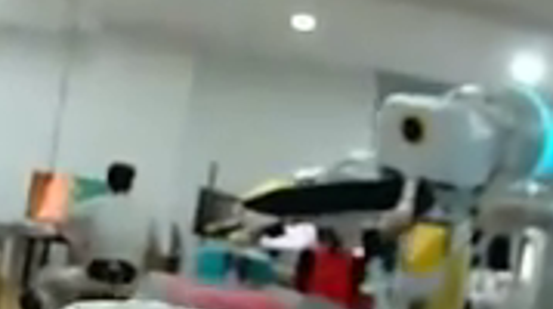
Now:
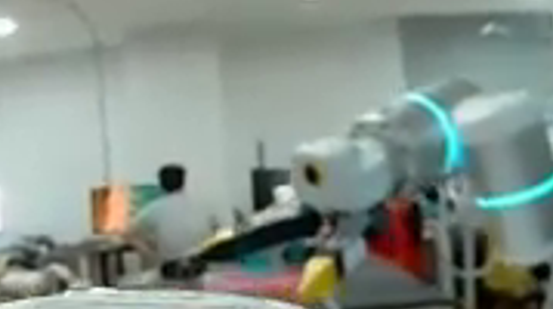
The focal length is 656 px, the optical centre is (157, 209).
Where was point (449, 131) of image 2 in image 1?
[550, 129]
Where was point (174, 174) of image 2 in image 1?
[123, 174]
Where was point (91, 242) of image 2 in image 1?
[21, 225]
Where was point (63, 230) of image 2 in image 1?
out of view
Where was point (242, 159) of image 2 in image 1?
[193, 175]
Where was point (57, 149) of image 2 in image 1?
[8, 124]
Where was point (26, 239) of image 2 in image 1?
out of view
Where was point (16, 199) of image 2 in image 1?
out of view
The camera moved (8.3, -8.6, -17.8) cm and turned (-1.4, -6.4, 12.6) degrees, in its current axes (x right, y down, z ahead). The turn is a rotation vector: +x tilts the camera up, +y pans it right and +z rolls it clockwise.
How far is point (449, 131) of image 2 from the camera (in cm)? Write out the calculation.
Same point in image 1: (550, 129)
Lens distortion: too large to triangulate
Estimated depth: about 66.2 cm
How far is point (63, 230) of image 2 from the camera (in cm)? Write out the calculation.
Same point in image 1: out of view, so can't triangulate
Estimated depth: about 526.9 cm
